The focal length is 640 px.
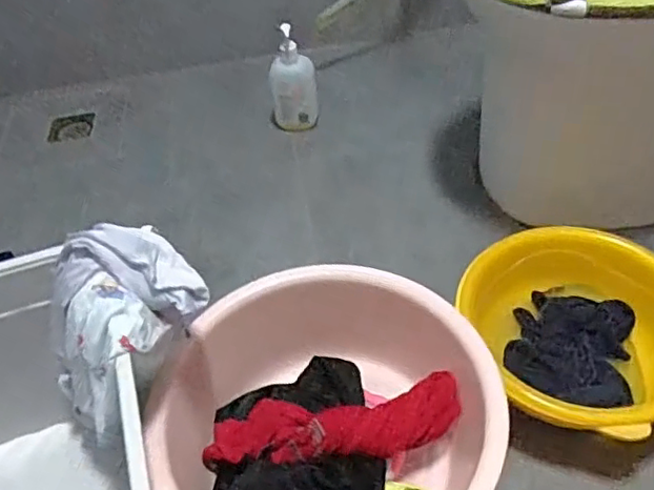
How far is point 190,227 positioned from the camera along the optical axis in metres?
1.143

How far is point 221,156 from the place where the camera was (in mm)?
1270

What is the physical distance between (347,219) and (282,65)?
1.079 ft

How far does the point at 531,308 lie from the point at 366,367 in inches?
9.98

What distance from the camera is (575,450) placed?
0.777m

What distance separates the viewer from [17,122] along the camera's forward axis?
130.2cm

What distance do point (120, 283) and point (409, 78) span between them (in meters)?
0.916

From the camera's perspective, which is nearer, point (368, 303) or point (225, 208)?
point (368, 303)

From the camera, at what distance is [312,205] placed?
45.17 inches

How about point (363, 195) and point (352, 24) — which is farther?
point (352, 24)

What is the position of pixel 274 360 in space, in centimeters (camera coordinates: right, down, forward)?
(-6.9, 15.3, 85.0)

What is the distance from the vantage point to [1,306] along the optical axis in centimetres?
78.4

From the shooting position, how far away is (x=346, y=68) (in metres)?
1.417

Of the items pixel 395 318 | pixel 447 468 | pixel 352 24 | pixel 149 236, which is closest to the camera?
pixel 149 236

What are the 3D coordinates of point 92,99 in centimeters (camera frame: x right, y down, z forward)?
(-50.8, -31.4, 138.1)

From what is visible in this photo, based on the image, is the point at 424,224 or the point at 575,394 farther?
the point at 424,224

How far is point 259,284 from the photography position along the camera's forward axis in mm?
811

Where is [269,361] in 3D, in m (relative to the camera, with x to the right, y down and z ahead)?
(-0.076, 0.154, 0.848)

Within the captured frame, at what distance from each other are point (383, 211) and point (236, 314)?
1.324 ft

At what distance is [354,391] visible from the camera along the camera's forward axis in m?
0.804

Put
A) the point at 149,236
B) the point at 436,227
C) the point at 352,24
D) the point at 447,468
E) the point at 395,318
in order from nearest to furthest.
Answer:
the point at 149,236 → the point at 447,468 → the point at 395,318 → the point at 436,227 → the point at 352,24

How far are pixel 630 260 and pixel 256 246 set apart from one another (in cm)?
57.8

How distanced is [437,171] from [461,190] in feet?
0.205
